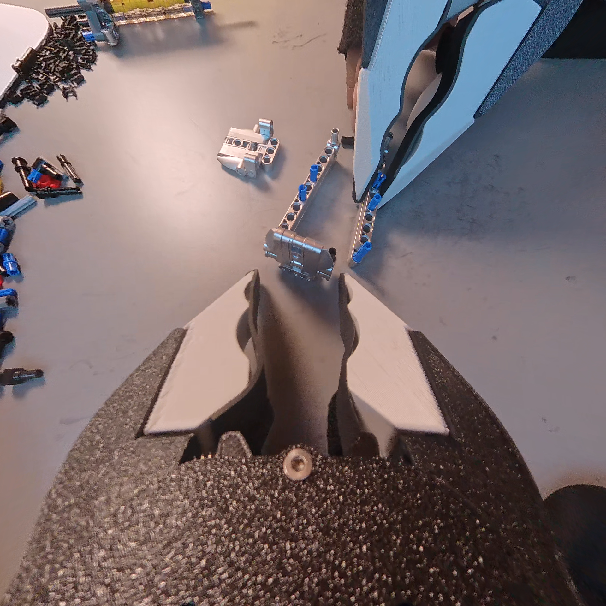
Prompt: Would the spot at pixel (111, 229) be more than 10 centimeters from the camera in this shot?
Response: Yes

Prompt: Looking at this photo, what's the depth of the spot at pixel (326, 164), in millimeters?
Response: It's about 164 millimeters away.

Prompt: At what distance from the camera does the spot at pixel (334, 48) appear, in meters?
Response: Close to 0.217 meters.

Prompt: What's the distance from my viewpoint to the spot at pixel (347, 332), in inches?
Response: Depth: 4.2 inches.

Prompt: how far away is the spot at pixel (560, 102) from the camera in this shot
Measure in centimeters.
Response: I'd say 20.4 centimeters.

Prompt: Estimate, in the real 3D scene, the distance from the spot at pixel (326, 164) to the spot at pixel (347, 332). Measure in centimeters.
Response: Roughly 11.6 centimeters.

